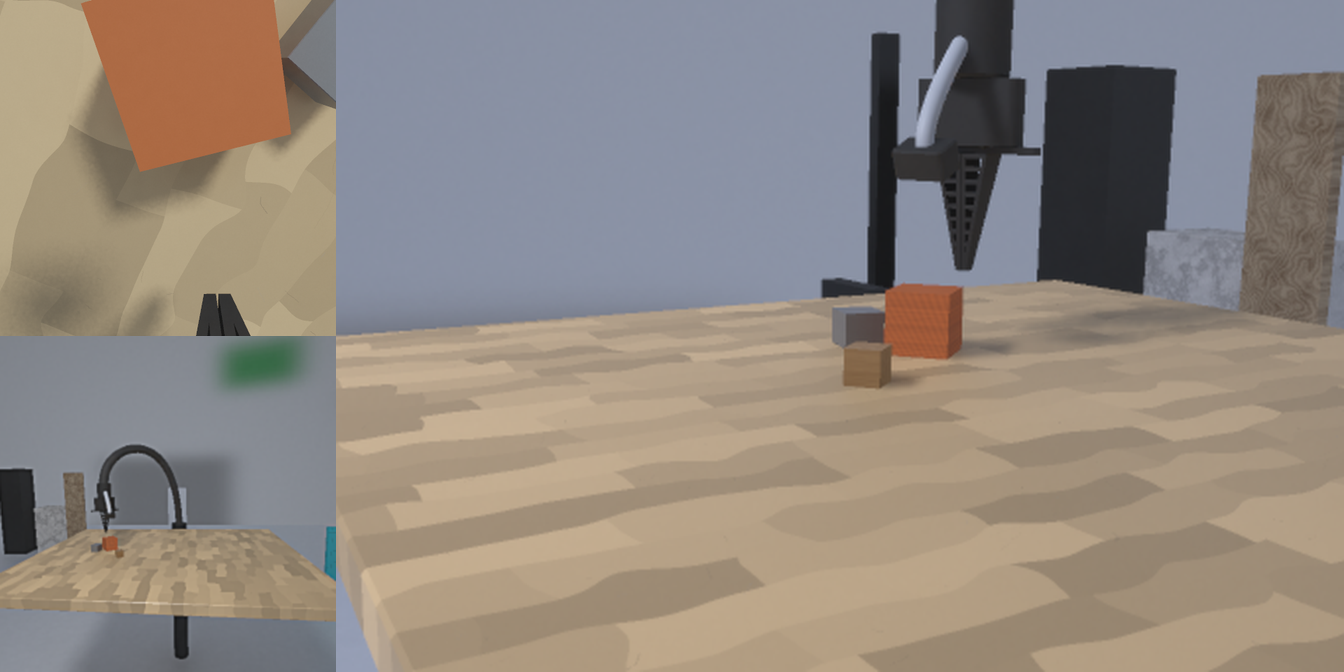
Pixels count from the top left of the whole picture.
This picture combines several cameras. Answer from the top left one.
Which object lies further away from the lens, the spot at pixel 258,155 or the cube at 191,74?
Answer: the spot at pixel 258,155
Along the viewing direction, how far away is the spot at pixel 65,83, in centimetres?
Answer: approx. 12.9 centimetres
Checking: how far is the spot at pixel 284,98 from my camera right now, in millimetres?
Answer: approx. 79 millimetres
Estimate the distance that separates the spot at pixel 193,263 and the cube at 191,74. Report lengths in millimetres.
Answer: approx. 117 millimetres
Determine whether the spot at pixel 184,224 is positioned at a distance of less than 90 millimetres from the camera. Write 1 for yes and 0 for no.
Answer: 0
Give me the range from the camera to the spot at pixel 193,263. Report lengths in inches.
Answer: approx. 6.4 inches
